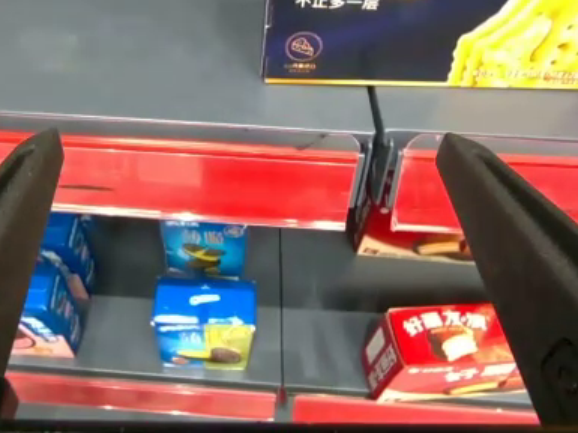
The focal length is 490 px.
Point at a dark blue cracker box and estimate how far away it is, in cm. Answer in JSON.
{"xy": [206, 310], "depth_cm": 47.4}
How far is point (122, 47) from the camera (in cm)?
27.3
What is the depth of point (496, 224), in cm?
9.8
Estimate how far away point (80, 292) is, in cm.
58.0
